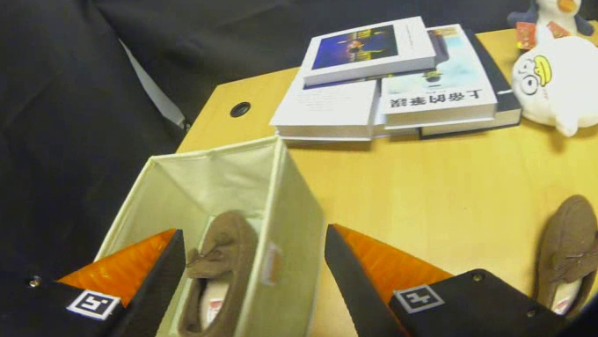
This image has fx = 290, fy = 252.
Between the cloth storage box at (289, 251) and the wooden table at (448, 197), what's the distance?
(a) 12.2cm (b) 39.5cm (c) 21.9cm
c
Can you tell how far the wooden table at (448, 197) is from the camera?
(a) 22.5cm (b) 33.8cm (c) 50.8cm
b
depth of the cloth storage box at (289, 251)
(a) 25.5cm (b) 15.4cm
a
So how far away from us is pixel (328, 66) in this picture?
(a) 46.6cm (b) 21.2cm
a
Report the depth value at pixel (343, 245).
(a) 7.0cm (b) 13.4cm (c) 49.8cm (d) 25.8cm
b
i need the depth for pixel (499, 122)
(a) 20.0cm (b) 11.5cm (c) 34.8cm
c
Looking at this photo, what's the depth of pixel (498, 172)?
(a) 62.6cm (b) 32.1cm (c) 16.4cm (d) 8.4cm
b
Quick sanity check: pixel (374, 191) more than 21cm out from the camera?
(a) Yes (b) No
a
